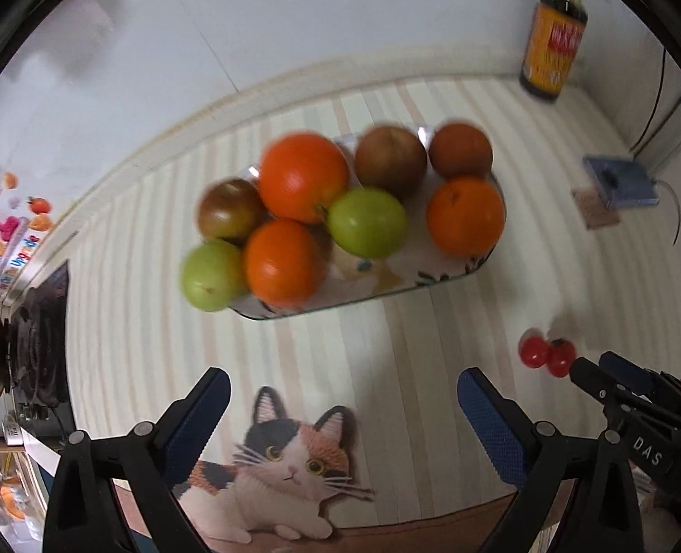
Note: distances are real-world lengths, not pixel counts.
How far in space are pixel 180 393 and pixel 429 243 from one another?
28.5 cm

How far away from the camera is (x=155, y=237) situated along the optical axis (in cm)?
29.9

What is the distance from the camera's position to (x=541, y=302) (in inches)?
7.83

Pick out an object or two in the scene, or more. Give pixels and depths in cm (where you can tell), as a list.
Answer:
- fruit dish [431, 279]: 19.7 cm
- sauce bottle [553, 40]

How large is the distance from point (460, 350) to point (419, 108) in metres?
0.27

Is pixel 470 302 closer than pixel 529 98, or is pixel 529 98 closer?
pixel 470 302

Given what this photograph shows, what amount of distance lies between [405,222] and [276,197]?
9.6 cm

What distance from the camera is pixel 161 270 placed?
282 millimetres

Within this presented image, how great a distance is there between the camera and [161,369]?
0.25 meters

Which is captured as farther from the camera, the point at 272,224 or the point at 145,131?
the point at 145,131

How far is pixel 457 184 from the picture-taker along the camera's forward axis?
0.592 feet

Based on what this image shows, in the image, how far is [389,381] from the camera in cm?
20.8

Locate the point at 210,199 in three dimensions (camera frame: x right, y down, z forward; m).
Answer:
(-0.106, -0.064, 0.204)

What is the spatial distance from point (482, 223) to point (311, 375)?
0.18 meters

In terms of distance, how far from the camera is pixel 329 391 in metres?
0.21

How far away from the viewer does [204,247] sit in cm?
18.4

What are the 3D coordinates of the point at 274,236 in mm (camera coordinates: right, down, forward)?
(-46, -28, 187)

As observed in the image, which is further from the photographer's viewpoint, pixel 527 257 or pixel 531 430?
pixel 527 257
